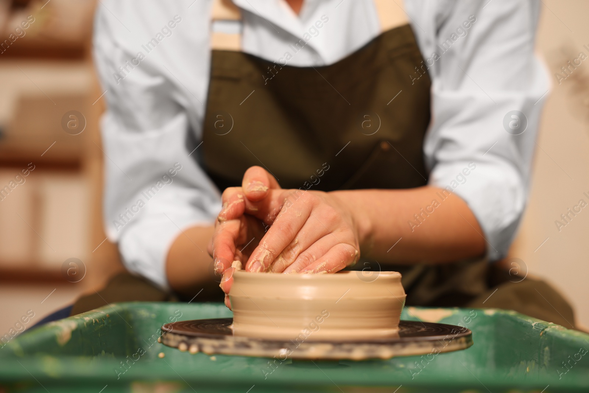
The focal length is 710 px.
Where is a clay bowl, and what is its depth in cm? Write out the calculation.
Location: (316, 306)
Edges: (231, 306), (403, 304)
Span in pixels = √((403 - 231)² + (306 - 304)²) = 172 px
True span ≈ 17.9 cm
Depth = focal length · true span / span in pixels = 710 · 17.9 / 172 = 73.9 cm
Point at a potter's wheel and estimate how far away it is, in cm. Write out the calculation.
Location: (314, 348)
Edges: (161, 339), (470, 344)
Span in pixels = √((470 - 161)² + (344 - 339)²) = 309 px
True span ≈ 29.2 cm
Depth = focal length · true span / span in pixels = 710 · 29.2 / 309 = 67.1 cm
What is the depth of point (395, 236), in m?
0.997
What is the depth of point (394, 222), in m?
0.993
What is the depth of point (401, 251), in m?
1.033
